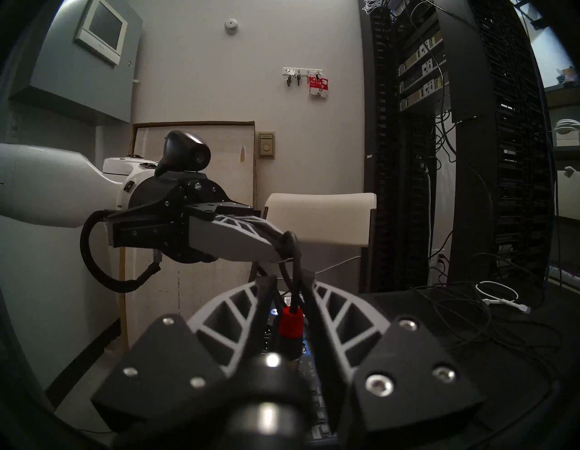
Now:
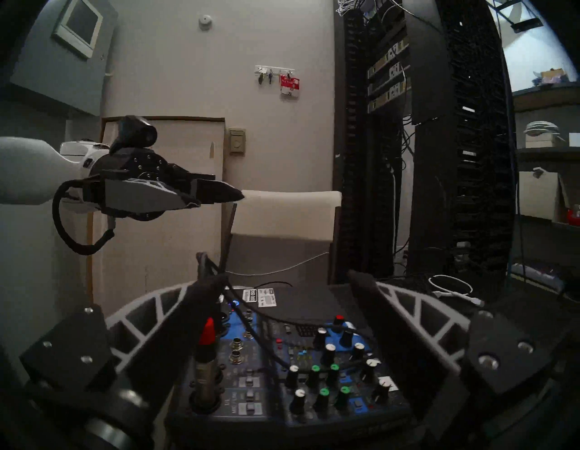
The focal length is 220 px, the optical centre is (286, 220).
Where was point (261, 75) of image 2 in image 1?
[289, 77]
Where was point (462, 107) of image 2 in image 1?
[501, 105]
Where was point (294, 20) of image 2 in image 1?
[319, 20]
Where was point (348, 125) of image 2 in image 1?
[379, 125]
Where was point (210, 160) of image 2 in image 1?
[240, 165]
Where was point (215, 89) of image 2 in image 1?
[243, 93]
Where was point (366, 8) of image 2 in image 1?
[393, 5]
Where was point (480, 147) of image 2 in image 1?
[520, 146]
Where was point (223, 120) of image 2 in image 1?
[253, 124]
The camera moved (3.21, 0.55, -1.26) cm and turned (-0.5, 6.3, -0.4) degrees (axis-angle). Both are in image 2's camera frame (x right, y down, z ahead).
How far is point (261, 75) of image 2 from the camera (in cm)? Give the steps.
In image 1: (289, 77)
Lens distortion: too large to triangulate
Estimated depth ~ 109.6 cm
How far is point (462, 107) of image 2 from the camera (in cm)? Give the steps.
In image 1: (501, 105)
Lens distortion: too large to triangulate
Estimated depth ~ 46.2 cm
